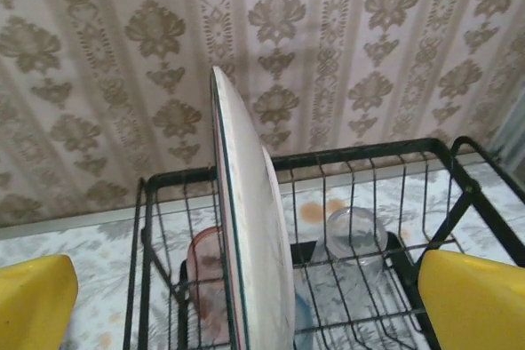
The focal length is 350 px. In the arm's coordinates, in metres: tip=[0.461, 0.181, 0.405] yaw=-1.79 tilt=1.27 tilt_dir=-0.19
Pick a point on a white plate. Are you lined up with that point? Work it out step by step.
White plate: pixel (257, 249)
Going straight down, the gripper lands at: (250, 288)
Error right in the image ≈ 0.003 m
Error up in the image ≈ 0.011 m
Image right, in the arm's axes = (cos(yaw), sin(yaw)) = (cos(-1.79), sin(-1.79)) = (-0.217, -0.976)
Image up, in the arm's axes = (-sin(yaw), cos(yaw)) = (0.976, -0.217)
Move = error right * image right + error up * image up = 0.003 * (-0.217, -0.976) + 0.011 * (0.976, -0.217) = (0.010, -0.005) m
Goal = tip + move = (0.461, 0.181) + (0.010, -0.005) = (0.471, 0.176) m
Distance to move = sqrt(0.010^2 + (-0.005)^2) = 0.011 m
Lined up (within 0.02 m)? 0.011 < 0.02, so yes
